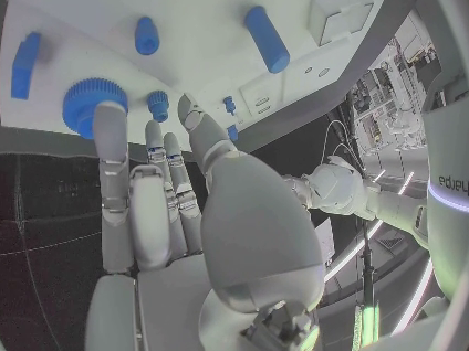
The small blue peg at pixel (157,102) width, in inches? approx. 0.8 inches
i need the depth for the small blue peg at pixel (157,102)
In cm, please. approx. 13.5 centimetres
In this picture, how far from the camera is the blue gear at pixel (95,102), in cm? approx. 9.2 centimetres
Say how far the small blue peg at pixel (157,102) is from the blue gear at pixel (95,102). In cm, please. approx. 5.8 centimetres
